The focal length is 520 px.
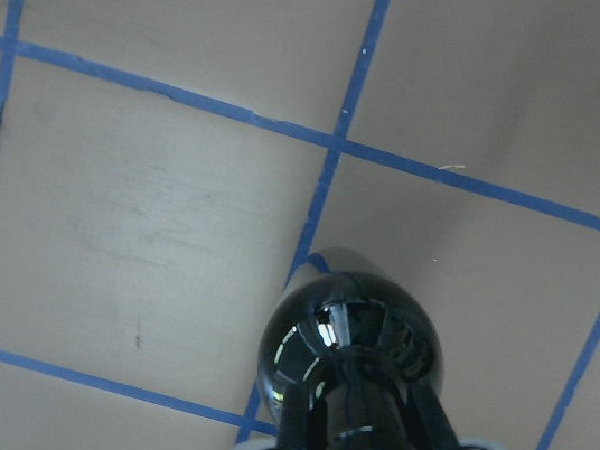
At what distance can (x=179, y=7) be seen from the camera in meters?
0.36

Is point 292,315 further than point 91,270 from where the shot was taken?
No

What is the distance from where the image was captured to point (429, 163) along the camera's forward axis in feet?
1.24

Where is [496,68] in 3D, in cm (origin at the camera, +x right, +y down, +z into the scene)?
(13.8, -11.0, 36.2)

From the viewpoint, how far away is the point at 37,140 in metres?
0.38

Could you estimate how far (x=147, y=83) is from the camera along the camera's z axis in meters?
0.37

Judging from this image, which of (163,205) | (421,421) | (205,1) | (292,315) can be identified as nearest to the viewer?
(421,421)

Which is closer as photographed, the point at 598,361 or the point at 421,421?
the point at 421,421

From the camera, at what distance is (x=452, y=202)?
1.254ft

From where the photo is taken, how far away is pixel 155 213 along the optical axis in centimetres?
39.2

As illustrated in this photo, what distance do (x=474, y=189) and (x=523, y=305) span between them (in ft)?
0.33

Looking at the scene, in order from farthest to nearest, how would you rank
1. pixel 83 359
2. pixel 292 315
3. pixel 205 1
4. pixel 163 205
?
1. pixel 83 359
2. pixel 163 205
3. pixel 205 1
4. pixel 292 315

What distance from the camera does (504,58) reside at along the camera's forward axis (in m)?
0.36

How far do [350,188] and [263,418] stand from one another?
0.20m

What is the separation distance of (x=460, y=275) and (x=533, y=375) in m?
0.10

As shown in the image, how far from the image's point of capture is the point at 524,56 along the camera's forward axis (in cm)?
35.9

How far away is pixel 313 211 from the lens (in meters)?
0.39

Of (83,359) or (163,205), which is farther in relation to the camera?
(83,359)

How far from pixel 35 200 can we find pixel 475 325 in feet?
1.14

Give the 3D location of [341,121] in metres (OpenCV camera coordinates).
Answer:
(0.030, -0.074, 0.373)

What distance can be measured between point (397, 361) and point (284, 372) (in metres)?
0.04

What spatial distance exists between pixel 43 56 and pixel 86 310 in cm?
19.0

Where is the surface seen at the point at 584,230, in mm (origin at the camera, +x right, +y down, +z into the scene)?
(214, 4, 383)
